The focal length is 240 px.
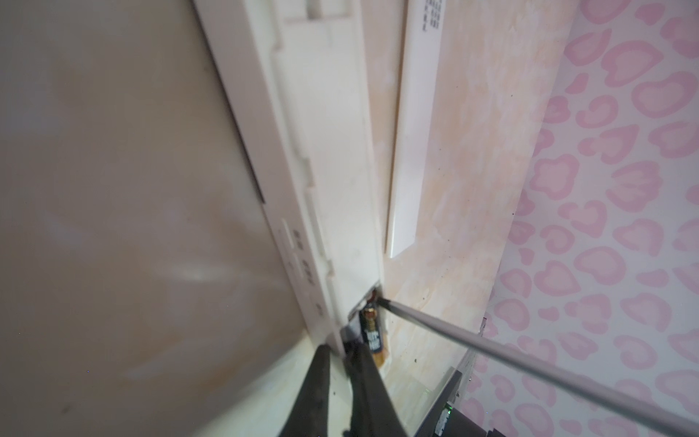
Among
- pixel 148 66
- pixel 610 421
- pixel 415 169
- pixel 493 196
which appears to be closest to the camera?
pixel 148 66

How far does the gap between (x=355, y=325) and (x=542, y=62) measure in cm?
44.2

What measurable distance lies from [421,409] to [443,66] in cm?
36.0

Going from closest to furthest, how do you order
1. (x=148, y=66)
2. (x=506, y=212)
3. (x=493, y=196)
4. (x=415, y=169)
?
(x=148, y=66) → (x=415, y=169) → (x=493, y=196) → (x=506, y=212)

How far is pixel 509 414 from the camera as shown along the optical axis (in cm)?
60.3

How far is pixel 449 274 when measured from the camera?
248 millimetres

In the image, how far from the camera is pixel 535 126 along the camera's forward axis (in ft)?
1.41

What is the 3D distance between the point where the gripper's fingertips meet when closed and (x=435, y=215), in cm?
12.4

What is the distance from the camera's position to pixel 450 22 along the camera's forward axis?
12.8 cm

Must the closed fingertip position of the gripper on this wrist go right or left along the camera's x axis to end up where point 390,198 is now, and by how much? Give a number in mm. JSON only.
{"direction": "right", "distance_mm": 27}

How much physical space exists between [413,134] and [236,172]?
0.09 meters

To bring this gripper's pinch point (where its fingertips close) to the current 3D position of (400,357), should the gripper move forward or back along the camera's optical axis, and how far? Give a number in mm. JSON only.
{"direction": "forward", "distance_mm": 106}

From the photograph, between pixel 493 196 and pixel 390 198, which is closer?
pixel 390 198

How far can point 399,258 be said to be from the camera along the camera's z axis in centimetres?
15.3

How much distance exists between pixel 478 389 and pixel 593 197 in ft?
1.68

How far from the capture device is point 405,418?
26.5cm

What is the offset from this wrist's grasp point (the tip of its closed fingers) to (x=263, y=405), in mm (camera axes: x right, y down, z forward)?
(-29, 18, 1)

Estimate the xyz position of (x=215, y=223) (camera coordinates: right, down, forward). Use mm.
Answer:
(-33, 1, 65)

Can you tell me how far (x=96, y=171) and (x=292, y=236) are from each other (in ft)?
0.14

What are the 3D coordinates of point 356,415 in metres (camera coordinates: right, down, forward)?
(0.006, 0.063, 0.083)

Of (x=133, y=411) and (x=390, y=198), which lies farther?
(x=390, y=198)

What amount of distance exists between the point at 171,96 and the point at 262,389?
9.5cm

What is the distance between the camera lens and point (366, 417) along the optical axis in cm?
6.2

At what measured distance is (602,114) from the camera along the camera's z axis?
0.48 meters

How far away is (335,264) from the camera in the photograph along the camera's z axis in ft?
0.23

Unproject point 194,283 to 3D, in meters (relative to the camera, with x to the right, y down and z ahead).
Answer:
(-0.039, 0.016, 0.065)
